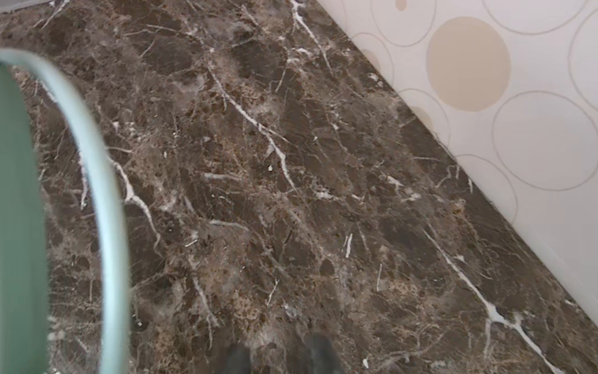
[request] i need the depth for the spot at (208,50)
Use centimeters.
[reply] It's roughly 49.6 centimeters from the lens.
[request] What is the direct line distance between the spot at (555,267) and the spot at (558,191) (centimeters)?
[reply] Looks like 8.9 centimeters.
[request] Guess how far the spot at (418,12) is from the lens. Use centimeters.
[reply] The depth is 45.6 centimeters.
[request] What's the distance from my viewpoint to the spot at (186,229) (centimeters)?
[reply] About 38.8 centimeters.
[request] How much distance separates the camera from the spot at (558,191) (centimeters)?
[reply] I'd estimate 41.6 centimeters.
[request] Out of the spot at (179,332) and the spot at (555,267), which is closer in?
[reply] The spot at (179,332) is nearer.
[request] What distance separates the spot at (179,332) from the spot at (208,50) (centimeters)?
[reply] ~33.4 centimeters
